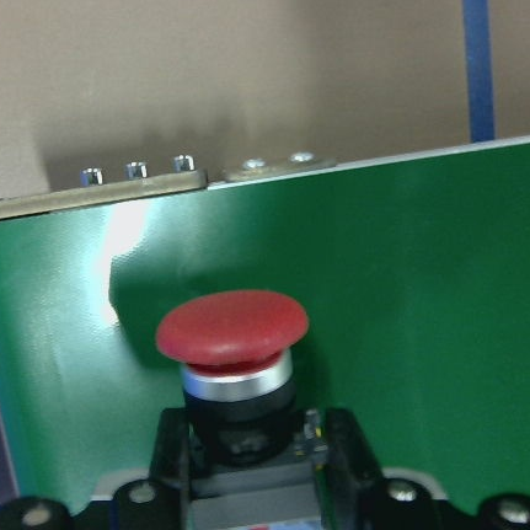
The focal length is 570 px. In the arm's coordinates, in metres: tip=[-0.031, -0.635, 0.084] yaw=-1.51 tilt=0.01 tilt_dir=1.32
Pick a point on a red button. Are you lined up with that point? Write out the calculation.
Red button: at (237, 327)
Where the gripper would land: (265, 441)
Offset right in the image ≈ -0.007 m
Offset up in the image ≈ 0.035 m
Image right, in the arm's axes = (cos(yaw), sin(yaw)) = (cos(-1.51), sin(-1.51)) = (0.061, -0.998)
Image up, in the arm's axes = (-sin(yaw), cos(yaw)) = (0.998, 0.061)
Move = offset right * image right + offset up * image up = -0.007 * (0.061, -0.998) + 0.035 * (0.998, 0.061) = (0.035, 0.009) m
Target = tip + move = (-0.031, -0.635) + (0.035, 0.009) = (0.004, -0.626) m
Length of the move = sqrt(0.035^2 + 0.009^2) = 0.036 m
Lined up (within 0.02 m)? 0.036 >= 0.02, so no
